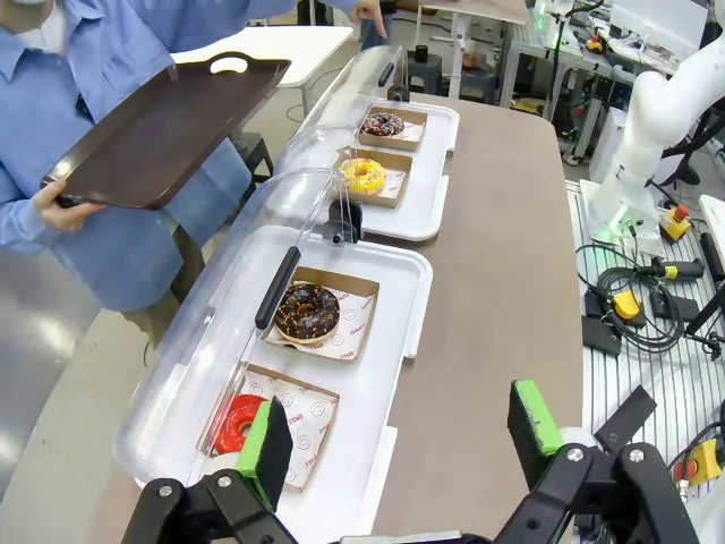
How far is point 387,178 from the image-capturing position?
2.544ft

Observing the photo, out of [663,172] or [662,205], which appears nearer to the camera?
[663,172]

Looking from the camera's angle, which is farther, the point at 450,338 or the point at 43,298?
the point at 43,298

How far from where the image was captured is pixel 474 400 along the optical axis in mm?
508

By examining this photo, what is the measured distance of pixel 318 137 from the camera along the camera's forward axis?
56.8 centimetres

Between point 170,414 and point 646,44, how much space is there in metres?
2.625

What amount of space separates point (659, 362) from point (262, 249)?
0.794m

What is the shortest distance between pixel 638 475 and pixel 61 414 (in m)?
1.872

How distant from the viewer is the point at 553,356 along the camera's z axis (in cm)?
54.5

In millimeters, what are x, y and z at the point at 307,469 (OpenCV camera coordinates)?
(-64, 227, 446)

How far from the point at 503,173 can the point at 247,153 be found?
3.878 ft

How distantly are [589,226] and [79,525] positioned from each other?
6.236ft

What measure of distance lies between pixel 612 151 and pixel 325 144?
2.080m

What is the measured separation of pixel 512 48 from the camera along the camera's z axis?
1.836m

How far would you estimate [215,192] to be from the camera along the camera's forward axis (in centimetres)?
82.4

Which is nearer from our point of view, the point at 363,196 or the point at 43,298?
the point at 363,196

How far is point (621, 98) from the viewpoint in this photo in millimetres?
2019

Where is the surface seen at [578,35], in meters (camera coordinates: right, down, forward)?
(1.353, -1.508, 1.993)

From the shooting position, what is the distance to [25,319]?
1.597 meters

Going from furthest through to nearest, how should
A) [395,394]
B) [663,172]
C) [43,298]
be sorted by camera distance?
[663,172]
[43,298]
[395,394]

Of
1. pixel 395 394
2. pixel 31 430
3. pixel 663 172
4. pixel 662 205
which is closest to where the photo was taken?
pixel 395 394

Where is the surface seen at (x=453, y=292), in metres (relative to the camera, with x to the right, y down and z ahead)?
(0.141, 0.023, 0.616)

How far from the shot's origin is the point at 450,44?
3384 millimetres
